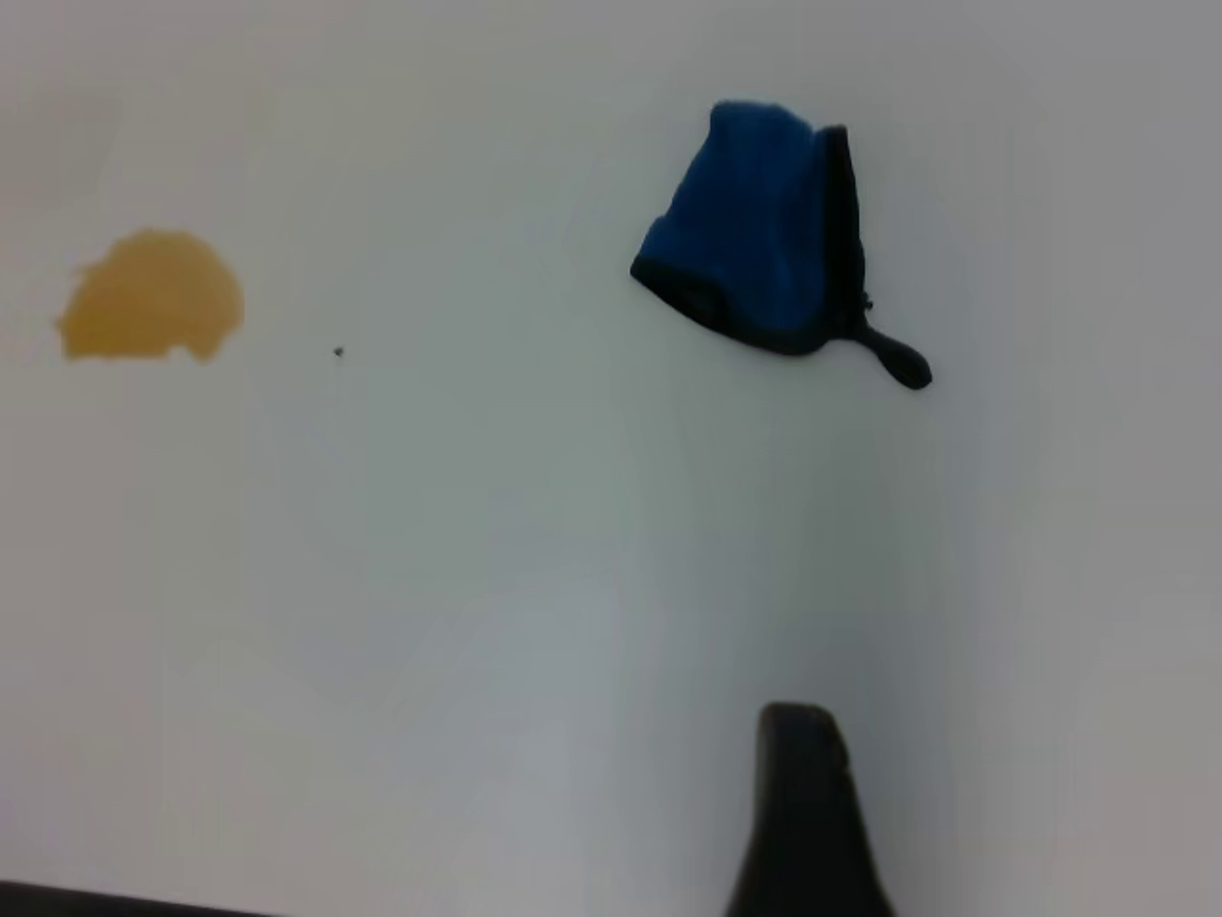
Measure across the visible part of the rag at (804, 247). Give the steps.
True span ≈ 11.4 cm
Edges: (772, 352), (843, 126)
Apparent span = √((843 - 772)² + (352 - 126)²) = 237 px
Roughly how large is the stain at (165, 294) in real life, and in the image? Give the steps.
True span ≈ 8.2 cm
Edges: (69, 294), (243, 294)
Apparent span = 243 - 69 = 174 px
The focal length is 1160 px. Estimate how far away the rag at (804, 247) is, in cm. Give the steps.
Depth = focal length · true span / apparent span = 1160 · 11.4 / 237 = 55.8 cm
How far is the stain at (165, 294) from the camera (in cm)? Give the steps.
Depth = focal length · true span / apparent span = 1160 · 8.2 / 174 = 54.7 cm
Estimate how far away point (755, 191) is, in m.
0.52
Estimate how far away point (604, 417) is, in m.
0.52
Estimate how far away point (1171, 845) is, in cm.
46.7
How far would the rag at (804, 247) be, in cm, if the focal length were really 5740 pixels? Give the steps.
Depth = focal length · true span / apparent span = 5740 · 11.4 / 237 = 276.1 cm
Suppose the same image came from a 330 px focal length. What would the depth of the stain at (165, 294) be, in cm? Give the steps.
Depth = focal length · true span / apparent span = 330 · 8.2 / 174 = 15.6 cm
